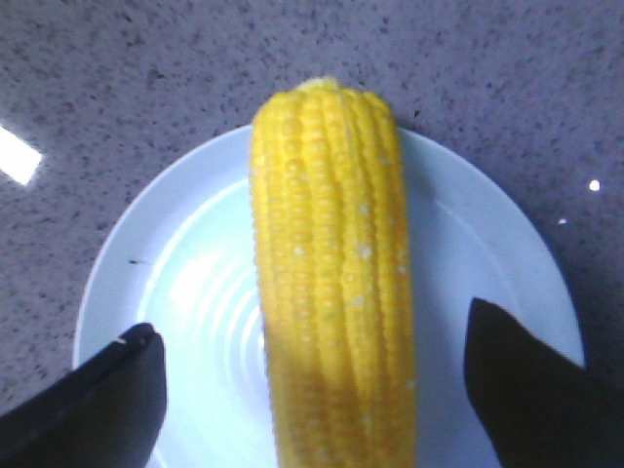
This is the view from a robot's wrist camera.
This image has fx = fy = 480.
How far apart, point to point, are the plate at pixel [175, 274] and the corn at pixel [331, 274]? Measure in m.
About 0.089 meters
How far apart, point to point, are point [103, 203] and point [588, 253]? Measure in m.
About 0.202 meters
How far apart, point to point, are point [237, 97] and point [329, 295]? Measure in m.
About 0.114 meters
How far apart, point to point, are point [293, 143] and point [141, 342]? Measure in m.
About 0.073 meters
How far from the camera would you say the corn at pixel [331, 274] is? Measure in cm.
About 14.2 centimeters
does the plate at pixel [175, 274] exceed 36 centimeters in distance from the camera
No
